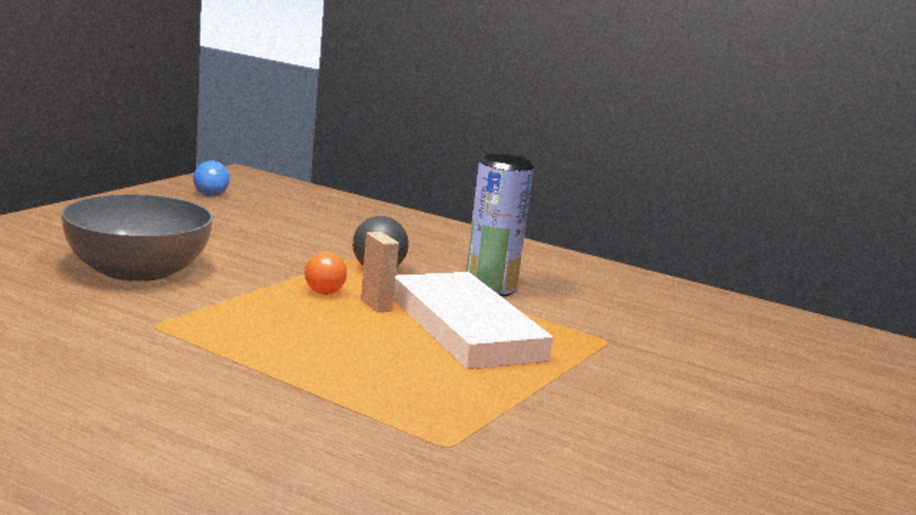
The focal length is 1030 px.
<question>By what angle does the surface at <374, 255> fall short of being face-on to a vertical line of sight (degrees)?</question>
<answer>90</answer>
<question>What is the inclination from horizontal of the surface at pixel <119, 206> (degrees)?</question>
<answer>83</answer>
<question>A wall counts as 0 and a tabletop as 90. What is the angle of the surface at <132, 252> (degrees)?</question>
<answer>12</answer>
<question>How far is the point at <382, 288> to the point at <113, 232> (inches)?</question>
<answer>11</answer>
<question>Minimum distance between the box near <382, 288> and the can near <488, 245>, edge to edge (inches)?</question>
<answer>4</answer>
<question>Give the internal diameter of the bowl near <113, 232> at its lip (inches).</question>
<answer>5</answer>
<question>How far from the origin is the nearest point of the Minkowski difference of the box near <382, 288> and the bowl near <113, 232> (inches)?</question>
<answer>6</answer>
